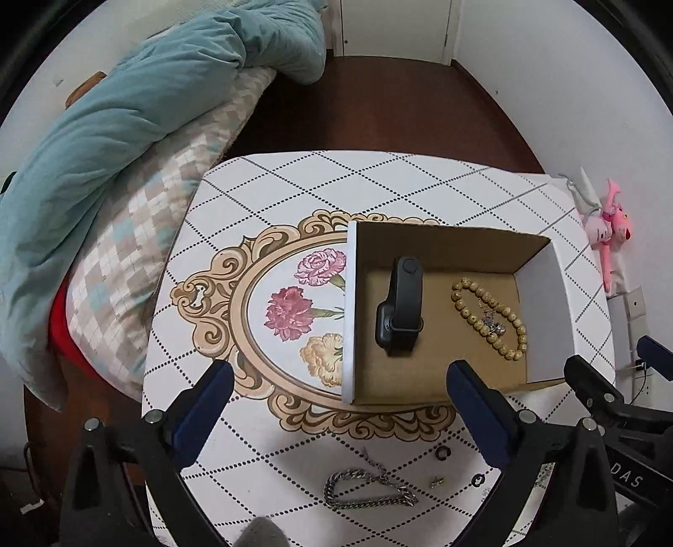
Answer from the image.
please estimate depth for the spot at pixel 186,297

234 mm

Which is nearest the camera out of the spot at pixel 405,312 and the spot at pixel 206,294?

The spot at pixel 405,312

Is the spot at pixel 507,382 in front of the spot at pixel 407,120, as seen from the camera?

Yes

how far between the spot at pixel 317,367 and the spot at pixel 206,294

133 mm

